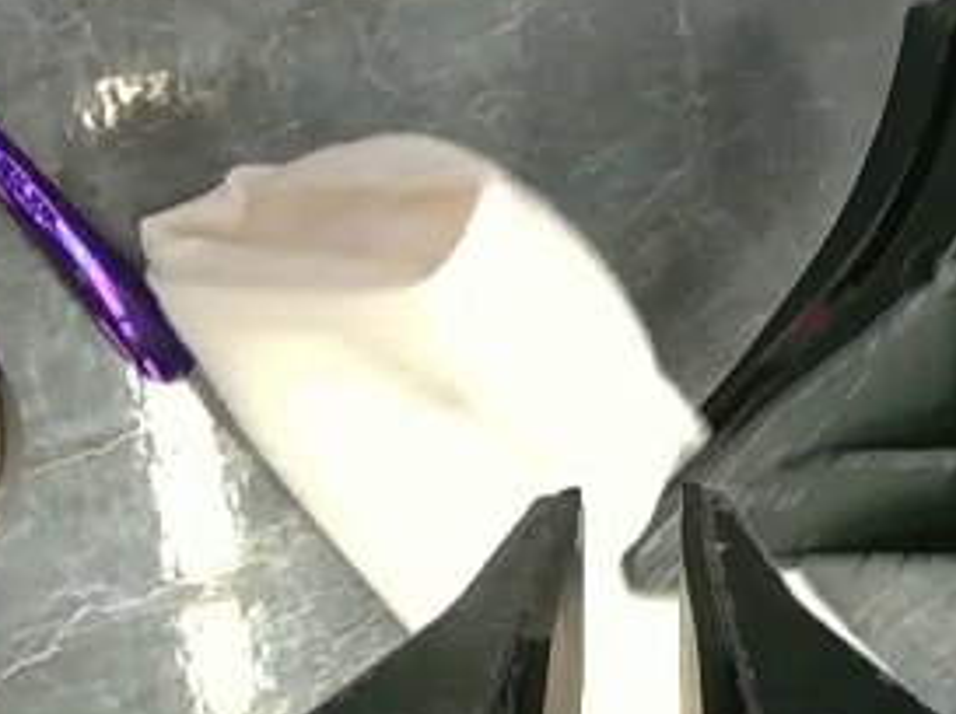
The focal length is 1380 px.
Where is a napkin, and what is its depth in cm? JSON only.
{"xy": [400, 323], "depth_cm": 21.8}
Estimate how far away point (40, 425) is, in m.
0.24
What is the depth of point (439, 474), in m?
0.23
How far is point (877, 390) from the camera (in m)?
0.26
